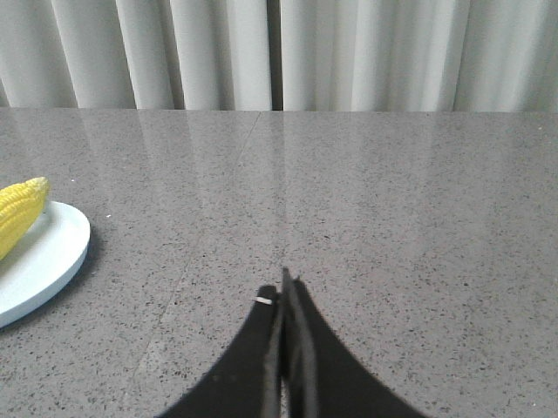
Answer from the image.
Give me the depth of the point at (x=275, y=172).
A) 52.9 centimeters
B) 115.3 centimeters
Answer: A
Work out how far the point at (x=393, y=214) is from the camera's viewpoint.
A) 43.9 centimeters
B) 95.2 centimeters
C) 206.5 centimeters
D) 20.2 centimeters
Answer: A
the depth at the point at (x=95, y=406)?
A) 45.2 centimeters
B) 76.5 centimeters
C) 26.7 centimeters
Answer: C
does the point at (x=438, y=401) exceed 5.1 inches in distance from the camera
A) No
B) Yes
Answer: B
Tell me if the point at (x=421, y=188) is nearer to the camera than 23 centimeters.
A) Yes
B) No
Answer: B
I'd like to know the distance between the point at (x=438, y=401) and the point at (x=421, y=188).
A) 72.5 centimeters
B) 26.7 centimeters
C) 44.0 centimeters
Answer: B
